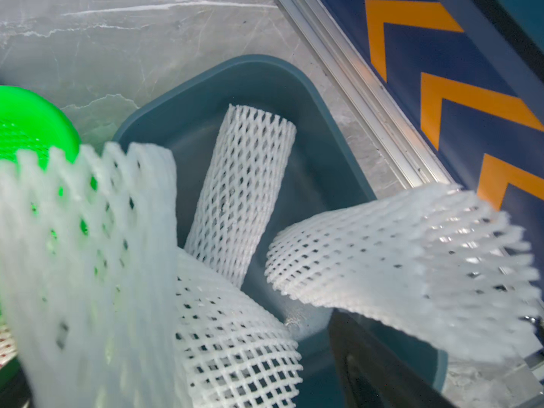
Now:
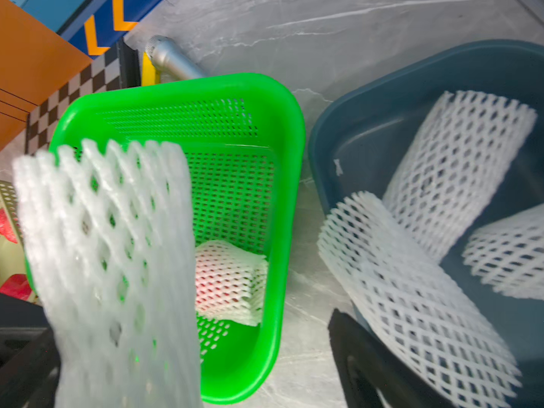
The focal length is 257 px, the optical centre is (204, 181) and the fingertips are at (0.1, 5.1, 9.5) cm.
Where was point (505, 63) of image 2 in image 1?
[268, 79]
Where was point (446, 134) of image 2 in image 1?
[232, 150]
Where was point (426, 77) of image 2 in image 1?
[213, 88]
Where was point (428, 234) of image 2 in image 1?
[231, 251]
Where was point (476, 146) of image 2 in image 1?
[255, 162]
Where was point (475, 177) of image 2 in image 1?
[258, 192]
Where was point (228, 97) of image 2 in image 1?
out of view
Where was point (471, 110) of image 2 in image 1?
[247, 126]
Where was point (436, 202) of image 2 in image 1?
[231, 221]
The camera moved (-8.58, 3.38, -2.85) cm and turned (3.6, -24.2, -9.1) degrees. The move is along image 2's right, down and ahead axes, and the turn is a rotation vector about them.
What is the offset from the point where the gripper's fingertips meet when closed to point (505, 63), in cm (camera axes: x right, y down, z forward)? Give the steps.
Match in image 1: (268, 79)
Lens distortion: small
With the camera's turn undone = (268, 79) rotated by (-3.6, 24.2, 9.1) degrees = (422, 99)
Disparity in x = 422 - 505 = -83 px
Pixels from centre = 422 - 204 = 218 px
Depth = (focal length · move right - pixels from centre · move ahead) / disparity = (257 · (-8.58) - 218 · (-2.85)) / (-83) = (-2205.06 - (-621.3)) / (-83) = -1583.76 / (-83) = 19.1 cm
Right of the camera ≈ 22.5 cm
Down from the camera ≈ -8.2 cm
From the fingertips = (right, down, depth) - fingertips = (22.5, -8.2, 19.1) - (0.1, 5.1, 9.5) = (22.4, -13.3, 9.6) cm
Between the fingers? no
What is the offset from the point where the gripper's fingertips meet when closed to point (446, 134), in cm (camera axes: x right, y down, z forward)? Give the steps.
Match in image 1: (232, 150)
Lens distortion: small
With the camera's turn undone = (232, 150) rotated by (-3.6, 24.2, 9.1) degrees = (358, 178)
Disparity in x = 358 - 446 = -88 px
Pixels from centre = 358 - 204 = 154 px
Depth = (focal length · move right - pixels from centre · move ahead) / disparity = (257 · (-8.58) - 154 · (-2.85)) / (-88) = (-2205.06 - (-438.9)) / (-88) = -1766.16 / (-88) = 20.1 cm
Right of the camera ≈ 19.0 cm
Down from the camera ≈ -3.5 cm
From the fingertips = (right, down, depth) - fingertips = (19.0, -3.5, 20.1) - (0.1, 5.1, 9.5) = (18.9, -8.6, 10.6) cm
Between the fingers? no
